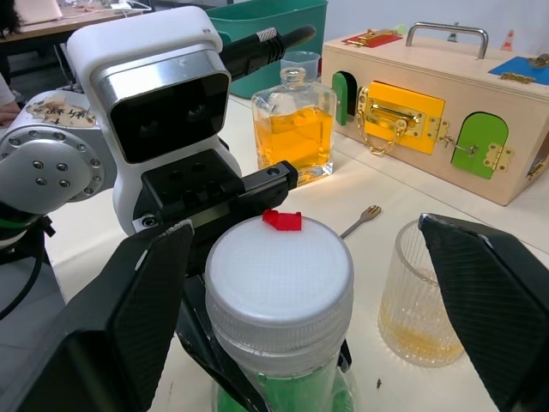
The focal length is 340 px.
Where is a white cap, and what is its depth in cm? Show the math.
Location: (279, 287)
Opposite edges: (205, 295), (351, 297)
Size in the image = √((351 − 205)² + (297 − 295)²) = 146 px
Physical size ≈ 4.0 cm
Depth = focal length × physical size / size in the image = 340 × 4.0 / 146 = 9.3 cm
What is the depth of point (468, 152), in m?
0.39
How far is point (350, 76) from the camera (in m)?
0.48
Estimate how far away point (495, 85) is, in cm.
34.2
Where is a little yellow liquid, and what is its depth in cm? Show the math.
Location: (296, 137)
Opposite edges: (257, 150), (330, 142)
Size in the image = √((330 − 257)² + (150 − 142)²) = 73 px
Physical size ≈ 9.1 cm
Depth = focal length × physical size / size in the image = 340 × 9.1 / 73 = 42.4 cm
